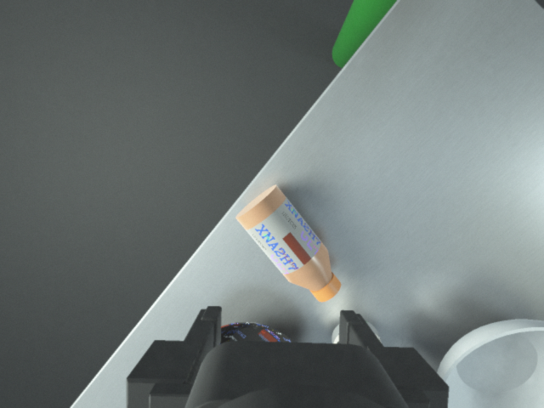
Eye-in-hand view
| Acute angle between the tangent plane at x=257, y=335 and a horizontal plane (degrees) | 0 |
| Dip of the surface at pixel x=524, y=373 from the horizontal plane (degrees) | 0 |
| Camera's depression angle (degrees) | 74 |
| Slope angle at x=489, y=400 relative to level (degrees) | 34 |
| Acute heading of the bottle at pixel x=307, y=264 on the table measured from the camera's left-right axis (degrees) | 52 |
